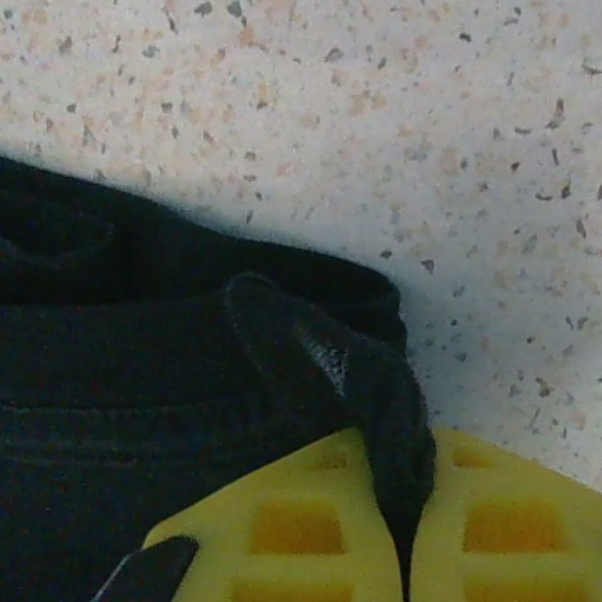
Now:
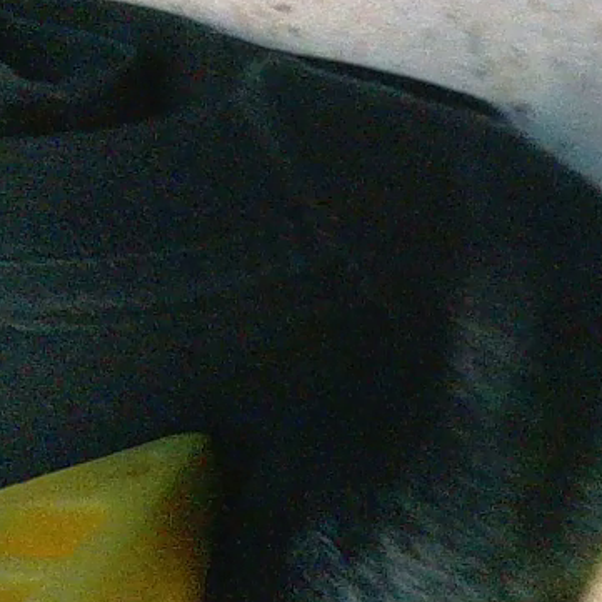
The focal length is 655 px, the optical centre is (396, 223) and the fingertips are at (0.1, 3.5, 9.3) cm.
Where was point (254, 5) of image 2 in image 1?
[226, 173]
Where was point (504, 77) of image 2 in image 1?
[415, 242]
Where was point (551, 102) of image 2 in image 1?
[447, 260]
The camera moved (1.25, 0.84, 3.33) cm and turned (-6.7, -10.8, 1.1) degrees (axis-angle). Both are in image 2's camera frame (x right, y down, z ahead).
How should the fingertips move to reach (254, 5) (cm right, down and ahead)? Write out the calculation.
In image 1: (226, 173)
Lens distortion: small
Corrected for the turn = (226, 173) rotated by (6.7, 10.8, -1.1) degrees = (350, 100)
Parallax in x = 350 - 254 = 96 px
Pixels from centre = 350 - 396 = -46 px
Depth = (focal length · move right - pixels from centre · move ahead) / parallax = (655 · 1.25 - (-46) · 3.33) / 96 = (818.75 - (-153.18)) / 96 = 971.93 / 96 = 10.1 cm
Right of the camera = (x - centre x) · depth / focal length = (254 - 396) · 10.1 / 655 = -2.2 cm
Down from the camera = (y - centre y) · depth / focal length = (5 - 223) · 10.1 / 655 = -3.4 cm
Offset = (right, down, depth) - fingertips = (-2.2, -3.4, 10.1) - (0.1, 3.5, 9.3) = (-2.3, -6.9, 0.8) cm
Between the fingers? no
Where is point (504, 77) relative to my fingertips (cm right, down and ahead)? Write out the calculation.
In image 1: (415, 242)
Lens distortion: small
Corrected for the turn = (415, 242) rotated by (6.7, 10.8, -1.1) degrees = (541, 163)
Parallax in y = 163 - 77 = 86 px
Pixels from centre = 163 - 223 = -60 px
Depth = (focal length · move down - pixels from centre · move ahead) / parallax = (655 · 0.84 - (-60) · 3.33) / 86 = (550.2 - (-199.8)) / 86 = 750 / 86 = 8.7 cm
Right of the camera = (x - centre x) · depth / focal length = (504 - 396) · 8.7 / 655 = 1.4 cm
Down from the camera = (y - centre y) · depth / focal length = (77 - 223) · 8.7 / 655 = -1.9 cm
Offset = (right, down, depth) - fingertips = (1.4, -1.9, 8.7) - (0.1, 3.5, 9.3) = (1.3, -5.4, -0.6) cm
Between the fingers? no
